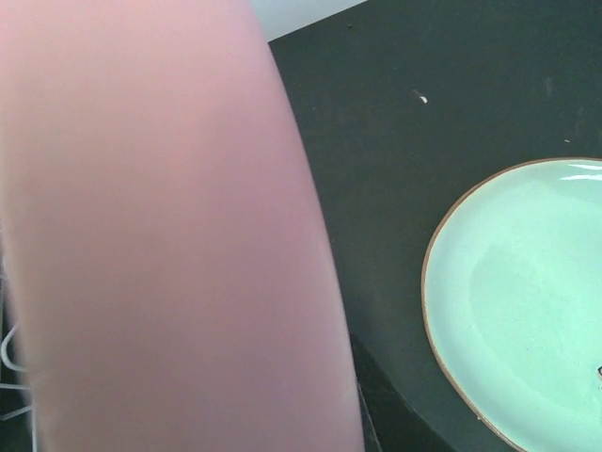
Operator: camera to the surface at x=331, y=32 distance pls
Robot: About 37.7 centimetres
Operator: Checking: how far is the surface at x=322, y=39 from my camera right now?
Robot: About 37.6 centimetres
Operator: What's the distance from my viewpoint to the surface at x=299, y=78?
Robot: About 36.4 centimetres
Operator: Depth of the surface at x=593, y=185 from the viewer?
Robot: About 24.9 centimetres
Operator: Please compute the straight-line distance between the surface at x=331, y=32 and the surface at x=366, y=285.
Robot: About 26.5 centimetres
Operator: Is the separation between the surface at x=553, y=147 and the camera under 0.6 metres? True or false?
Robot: True
